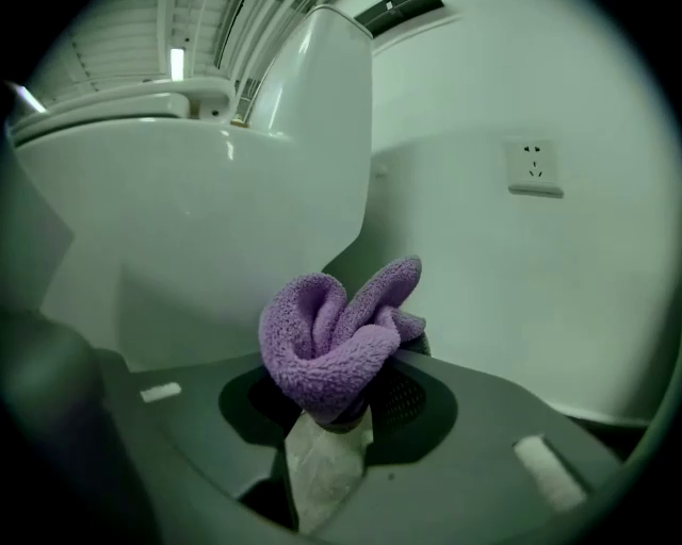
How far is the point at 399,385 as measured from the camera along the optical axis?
63 mm

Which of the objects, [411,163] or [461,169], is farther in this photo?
[411,163]

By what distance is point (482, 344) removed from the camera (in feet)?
0.645

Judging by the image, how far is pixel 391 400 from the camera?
0.068m

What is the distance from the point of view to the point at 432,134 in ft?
0.753

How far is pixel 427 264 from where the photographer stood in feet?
0.883

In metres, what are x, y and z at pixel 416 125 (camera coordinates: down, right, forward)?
(-0.290, 0.150, 0.248)

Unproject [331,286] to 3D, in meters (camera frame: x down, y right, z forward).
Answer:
(0.010, -0.005, 0.083)

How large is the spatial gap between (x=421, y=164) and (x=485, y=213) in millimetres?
147

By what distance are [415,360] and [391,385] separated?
19mm

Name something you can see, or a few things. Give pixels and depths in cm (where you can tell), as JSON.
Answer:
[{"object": "cloth", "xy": [336, 334], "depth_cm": 7.5}, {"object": "wall socket", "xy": [534, 166]}, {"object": "pedestal", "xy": [192, 224]}]

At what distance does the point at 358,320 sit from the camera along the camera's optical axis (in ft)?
0.252

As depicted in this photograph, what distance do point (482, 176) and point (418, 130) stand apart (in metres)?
0.161

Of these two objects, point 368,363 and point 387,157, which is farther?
point 387,157

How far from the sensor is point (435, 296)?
26.0 centimetres

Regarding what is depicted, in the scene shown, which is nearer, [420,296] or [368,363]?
[368,363]

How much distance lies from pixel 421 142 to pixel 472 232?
0.200m

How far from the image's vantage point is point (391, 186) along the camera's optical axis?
0.314m
